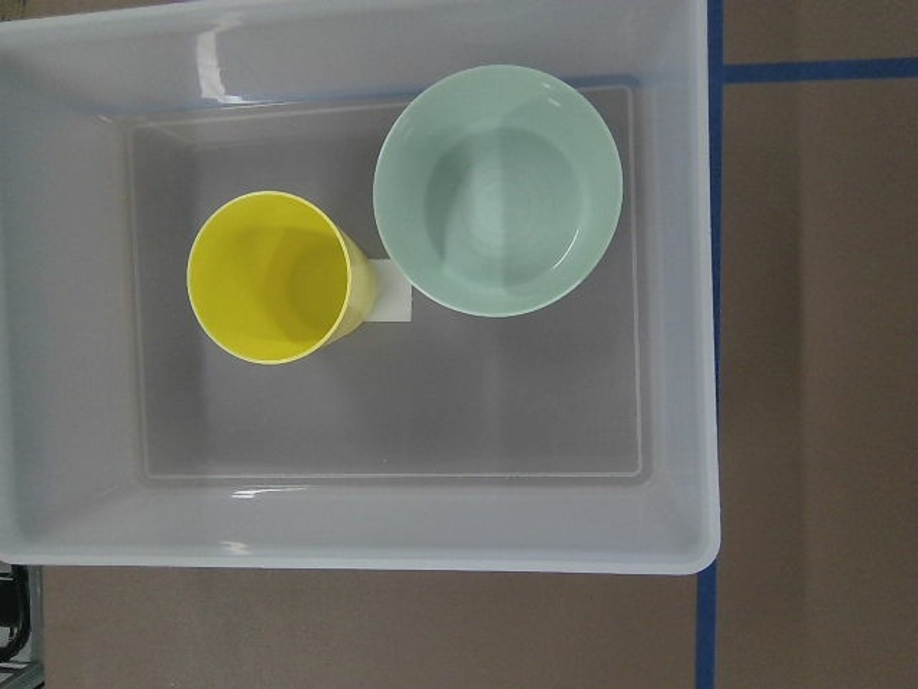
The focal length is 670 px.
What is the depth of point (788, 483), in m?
0.351
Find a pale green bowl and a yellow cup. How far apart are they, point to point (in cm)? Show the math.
Pale green bowl: pixel (498, 180), depth ≈ 36.1 cm
Yellow cup: pixel (281, 283), depth ≈ 36.6 cm
Difference in the image plane ≈ 13.1 cm
Depth difference = 36.6 - 36.1 = 0.5 cm
Distance = √(difference in the image plane² + depth difference²) = √(13.1² + 0.5²) = 13.1 cm
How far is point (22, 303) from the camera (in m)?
0.319
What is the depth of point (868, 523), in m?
0.346
